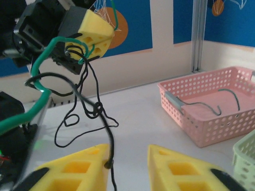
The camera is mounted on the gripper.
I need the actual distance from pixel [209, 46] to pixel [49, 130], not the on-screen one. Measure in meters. Measured point to point, pixel [209, 46] and pixel [49, 130] are 0.737 m apart.
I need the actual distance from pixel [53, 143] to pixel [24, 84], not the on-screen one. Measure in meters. Measured point to point, pixel [53, 143] and pixel [24, 84] are 0.357 m apart.
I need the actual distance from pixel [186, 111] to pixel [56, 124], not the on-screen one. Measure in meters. Measured point to point, pixel [186, 111] and pixel [56, 124] are 0.387 m apart.
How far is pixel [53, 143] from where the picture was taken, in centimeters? The range from the camera to pixel [53, 143] is 41.3 cm.
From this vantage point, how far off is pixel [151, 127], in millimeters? Pixel [151, 127] lies at roughly 418 mm from the camera.
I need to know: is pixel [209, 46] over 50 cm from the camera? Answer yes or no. Yes
